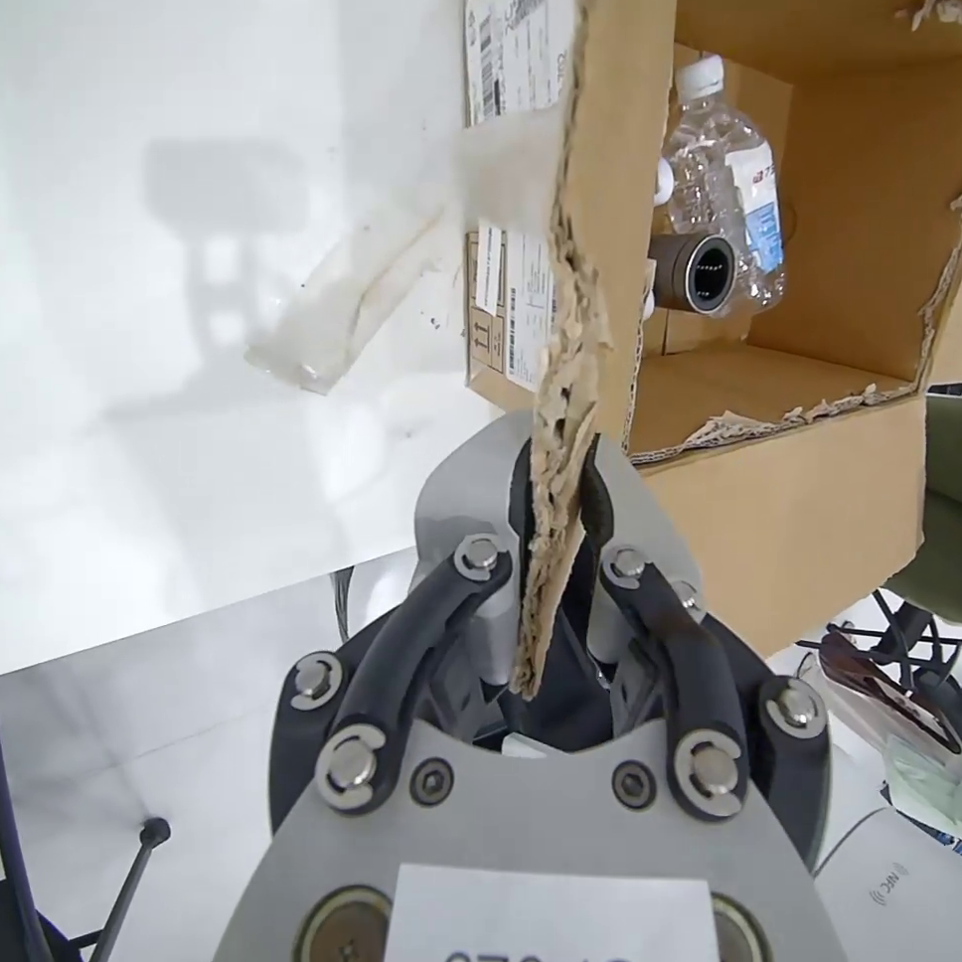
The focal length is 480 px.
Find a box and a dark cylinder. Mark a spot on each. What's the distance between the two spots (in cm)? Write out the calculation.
Box: pixel (932, 154), depth: about 29.9 cm
Dark cylinder: pixel (694, 277), depth: about 31.1 cm
Offset across the image: about 18.4 cm
Depth offset = 31.1 - 29.9 = 1.2 cm
Total distance = sqrt(offset across the image^2 + depth offset^2) = sqrt(18.4^2 + 1.2^2) = 18.4 cm
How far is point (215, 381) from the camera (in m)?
0.252
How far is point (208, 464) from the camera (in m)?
0.263
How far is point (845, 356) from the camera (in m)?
0.367
